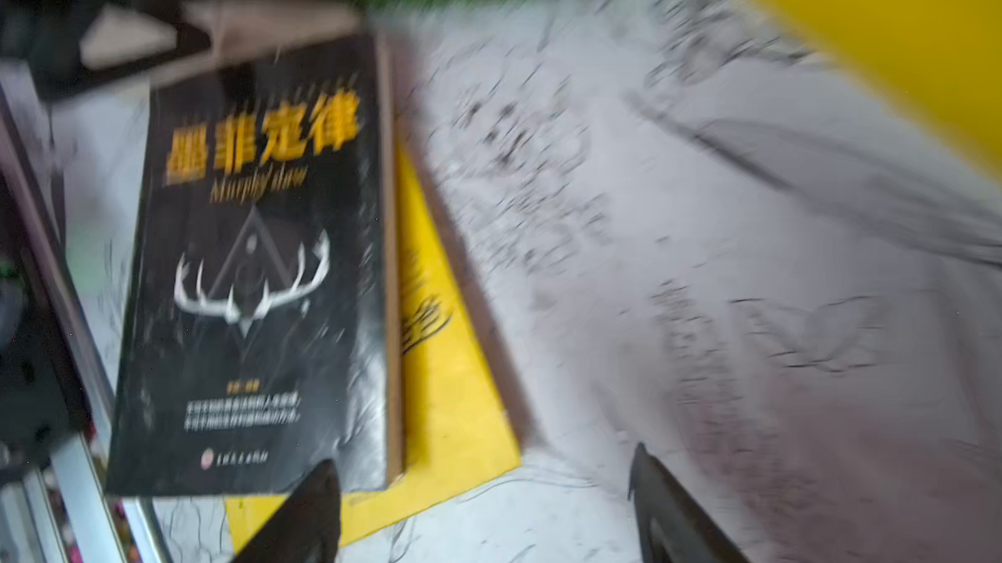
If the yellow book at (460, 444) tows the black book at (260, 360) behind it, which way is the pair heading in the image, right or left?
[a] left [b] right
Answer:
b
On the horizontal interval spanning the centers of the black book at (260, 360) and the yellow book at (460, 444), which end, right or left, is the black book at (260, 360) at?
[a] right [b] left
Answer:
b
